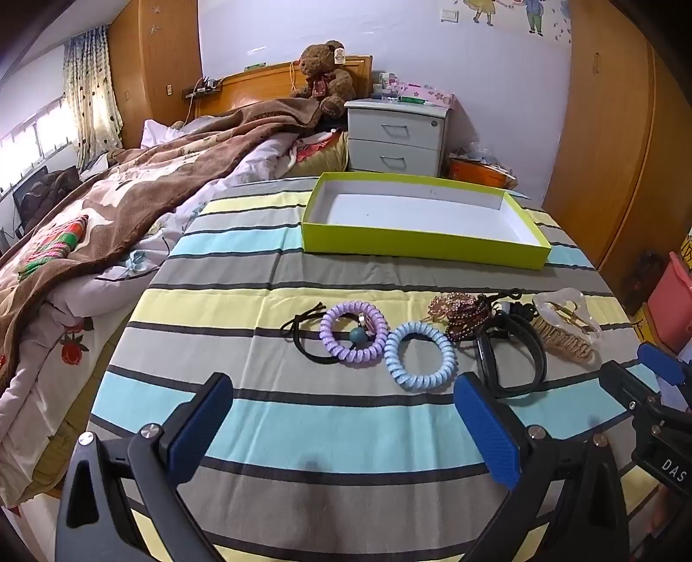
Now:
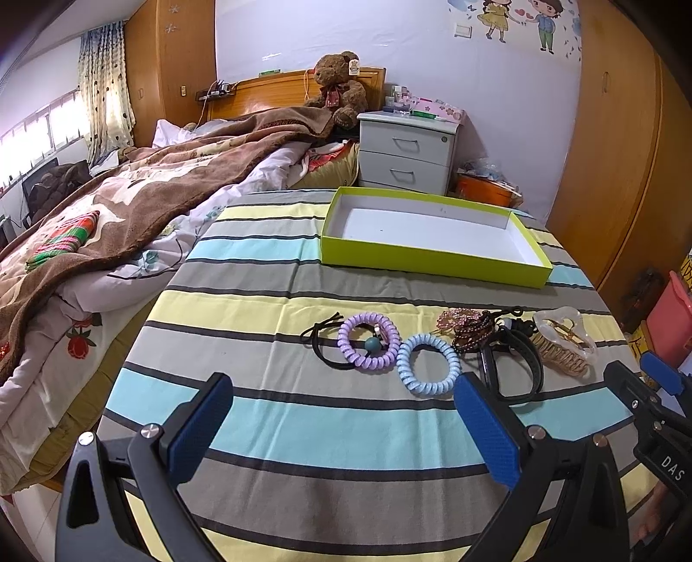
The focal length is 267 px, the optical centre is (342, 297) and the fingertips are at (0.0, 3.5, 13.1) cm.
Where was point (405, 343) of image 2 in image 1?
[393, 333]
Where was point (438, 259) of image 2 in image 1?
[428, 241]
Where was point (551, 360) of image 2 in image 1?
[554, 346]
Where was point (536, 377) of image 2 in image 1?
[538, 365]
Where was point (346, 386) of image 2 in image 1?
[330, 381]
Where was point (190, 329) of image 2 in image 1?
[171, 327]
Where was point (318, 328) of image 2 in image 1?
[299, 320]
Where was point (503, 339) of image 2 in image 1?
[501, 324]
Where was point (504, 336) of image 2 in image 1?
[503, 322]
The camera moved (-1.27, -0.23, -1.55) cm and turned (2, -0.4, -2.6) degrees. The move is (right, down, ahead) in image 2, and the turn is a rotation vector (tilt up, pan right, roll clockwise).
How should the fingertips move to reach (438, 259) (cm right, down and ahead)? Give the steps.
In image 1: (428, 241)
Lens distortion: small
Without the rotation = (428, 241) rotated by (-2, 0.4, 2.6) degrees = (432, 255)
Shift in x = 432 - 438 = -6 px, too small to triangulate
Depth by eye: about 25.9 cm
Right of the camera: about 9.9 cm
Down from the camera: about -3.9 cm
Offset = (right, down, depth) - fingertips = (9.9, -3.9, 25.9) - (0.0, 3.5, 13.1) = (9.9, -7.4, 12.8) cm
Between the fingers? no
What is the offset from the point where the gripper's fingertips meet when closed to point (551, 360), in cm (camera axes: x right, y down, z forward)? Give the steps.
In image 1: (554, 346)
Lens distortion: too large to triangulate
Depth by eye: about 18.4 cm
Right of the camera: about 19.2 cm
Down from the camera: about 5.8 cm
Offset = (right, down, depth) - fingertips = (19.2, 5.8, 18.4) - (0.0, 3.5, 13.1) = (19.2, 2.3, 5.3) cm
Between the fingers? no
